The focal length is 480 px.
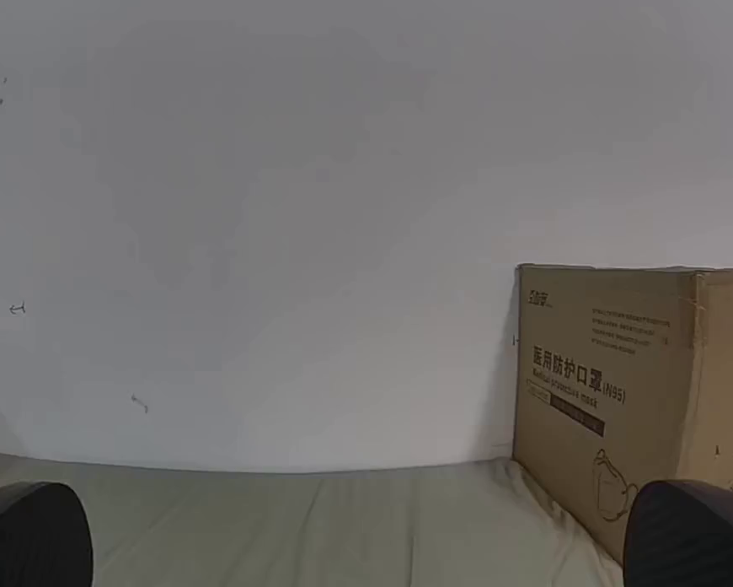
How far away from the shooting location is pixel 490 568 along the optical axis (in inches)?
27.13

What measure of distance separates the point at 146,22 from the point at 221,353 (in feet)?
2.786

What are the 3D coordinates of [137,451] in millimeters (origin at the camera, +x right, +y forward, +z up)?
(-560, 1055, -396)

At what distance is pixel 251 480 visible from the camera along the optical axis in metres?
1.033

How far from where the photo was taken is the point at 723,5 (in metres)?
1.121

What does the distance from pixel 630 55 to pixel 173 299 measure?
138.5 cm

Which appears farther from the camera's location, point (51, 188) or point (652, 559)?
point (51, 188)

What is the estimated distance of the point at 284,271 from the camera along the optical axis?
107.1 cm

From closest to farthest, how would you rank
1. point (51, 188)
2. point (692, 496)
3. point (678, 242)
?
1. point (692, 496)
2. point (51, 188)
3. point (678, 242)

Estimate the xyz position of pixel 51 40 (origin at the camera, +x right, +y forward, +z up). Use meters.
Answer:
(-0.830, 0.959, 0.655)

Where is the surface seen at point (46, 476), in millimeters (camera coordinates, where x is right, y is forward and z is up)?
(-755, 924, -447)

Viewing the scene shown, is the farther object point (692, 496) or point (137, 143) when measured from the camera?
point (137, 143)

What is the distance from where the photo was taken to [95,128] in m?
0.995

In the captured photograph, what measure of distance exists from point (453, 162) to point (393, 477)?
754 mm

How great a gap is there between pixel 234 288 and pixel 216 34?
24.56 inches

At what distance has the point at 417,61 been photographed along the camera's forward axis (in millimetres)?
1069

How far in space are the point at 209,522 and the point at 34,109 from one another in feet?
3.511

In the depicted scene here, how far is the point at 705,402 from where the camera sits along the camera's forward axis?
561 mm

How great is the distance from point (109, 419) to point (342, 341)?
0.610 metres

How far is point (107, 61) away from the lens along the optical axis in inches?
38.79

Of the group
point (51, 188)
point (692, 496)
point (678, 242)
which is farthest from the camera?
point (678, 242)

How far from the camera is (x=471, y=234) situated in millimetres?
1114
